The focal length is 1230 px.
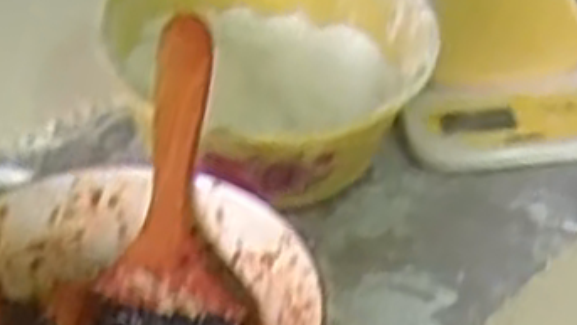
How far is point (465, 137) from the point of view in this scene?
2.663 ft

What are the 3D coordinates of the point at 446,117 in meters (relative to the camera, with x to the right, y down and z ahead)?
(0.105, -0.030, 0.819)

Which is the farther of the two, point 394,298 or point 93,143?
point 93,143

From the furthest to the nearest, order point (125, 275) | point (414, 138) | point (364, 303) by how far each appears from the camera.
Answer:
point (414, 138) → point (364, 303) → point (125, 275)

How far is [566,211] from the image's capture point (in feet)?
2.54

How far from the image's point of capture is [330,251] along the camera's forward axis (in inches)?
29.33

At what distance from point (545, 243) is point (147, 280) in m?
0.26

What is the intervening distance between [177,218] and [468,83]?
0.28m

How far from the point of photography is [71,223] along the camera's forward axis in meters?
0.65

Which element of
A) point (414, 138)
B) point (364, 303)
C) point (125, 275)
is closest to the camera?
point (125, 275)

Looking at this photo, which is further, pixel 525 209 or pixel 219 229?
pixel 525 209

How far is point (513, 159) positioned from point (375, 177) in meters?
0.09

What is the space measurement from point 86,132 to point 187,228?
196 millimetres

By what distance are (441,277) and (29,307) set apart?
0.813ft

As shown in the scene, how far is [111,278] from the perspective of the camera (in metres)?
0.64

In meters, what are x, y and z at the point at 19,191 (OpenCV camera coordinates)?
(-0.140, 0.015, 0.646)

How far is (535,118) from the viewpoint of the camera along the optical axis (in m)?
0.82

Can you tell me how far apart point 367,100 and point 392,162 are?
0.05 m

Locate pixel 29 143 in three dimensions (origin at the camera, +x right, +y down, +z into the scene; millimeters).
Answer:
(-168, -12, 807)

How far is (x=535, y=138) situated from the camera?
2.671 feet

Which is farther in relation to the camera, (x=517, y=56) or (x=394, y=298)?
(x=517, y=56)

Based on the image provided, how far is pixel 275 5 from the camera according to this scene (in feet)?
2.78

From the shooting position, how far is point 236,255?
0.65 metres
